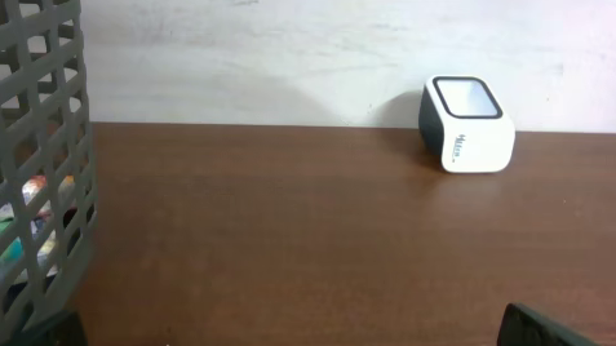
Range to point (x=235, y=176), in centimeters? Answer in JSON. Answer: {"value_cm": 49}
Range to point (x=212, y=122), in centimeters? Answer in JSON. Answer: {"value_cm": 63}
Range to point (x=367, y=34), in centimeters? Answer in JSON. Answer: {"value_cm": 58}
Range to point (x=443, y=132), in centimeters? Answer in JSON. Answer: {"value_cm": 51}
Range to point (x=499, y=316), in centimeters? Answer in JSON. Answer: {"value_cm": 33}
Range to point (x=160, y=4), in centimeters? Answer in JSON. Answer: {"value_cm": 55}
